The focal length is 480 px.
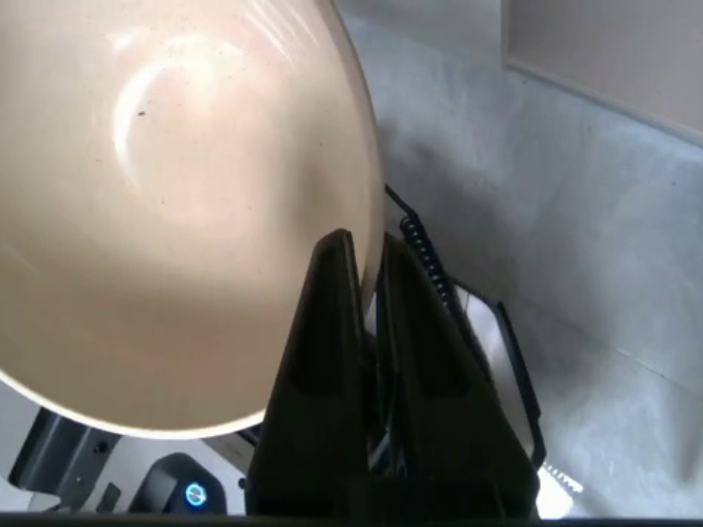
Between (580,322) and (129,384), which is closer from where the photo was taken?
(129,384)

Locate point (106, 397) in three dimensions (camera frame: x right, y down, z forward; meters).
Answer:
(-0.080, 0.044, 0.152)

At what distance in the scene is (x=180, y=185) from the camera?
184mm

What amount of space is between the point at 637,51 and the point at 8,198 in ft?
1.817

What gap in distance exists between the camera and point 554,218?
0.638 meters

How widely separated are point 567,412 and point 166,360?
0.603m

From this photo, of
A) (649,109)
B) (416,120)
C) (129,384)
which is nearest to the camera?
(129,384)

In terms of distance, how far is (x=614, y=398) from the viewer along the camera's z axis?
617 millimetres

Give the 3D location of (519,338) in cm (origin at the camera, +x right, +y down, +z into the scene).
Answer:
(22.3, 10.1, 65.5)

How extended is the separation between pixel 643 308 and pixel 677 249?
0.260 ft

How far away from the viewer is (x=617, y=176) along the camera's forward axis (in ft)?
2.005

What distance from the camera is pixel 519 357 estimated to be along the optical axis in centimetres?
46.6

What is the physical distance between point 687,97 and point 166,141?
0.510 m

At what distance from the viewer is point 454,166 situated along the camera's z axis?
67.7 cm

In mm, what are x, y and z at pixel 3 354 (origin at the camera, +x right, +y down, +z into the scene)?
(-112, 30, 149)

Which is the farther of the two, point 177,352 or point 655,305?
point 655,305

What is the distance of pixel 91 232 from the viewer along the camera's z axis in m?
0.182

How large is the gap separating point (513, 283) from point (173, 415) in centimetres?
57.6

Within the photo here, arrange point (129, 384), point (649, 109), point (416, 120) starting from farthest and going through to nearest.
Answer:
point (416, 120), point (649, 109), point (129, 384)

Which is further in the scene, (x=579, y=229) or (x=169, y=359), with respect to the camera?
(x=579, y=229)

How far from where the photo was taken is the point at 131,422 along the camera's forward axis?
0.482 ft

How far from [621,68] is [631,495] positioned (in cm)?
51.0

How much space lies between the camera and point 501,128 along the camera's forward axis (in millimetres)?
654
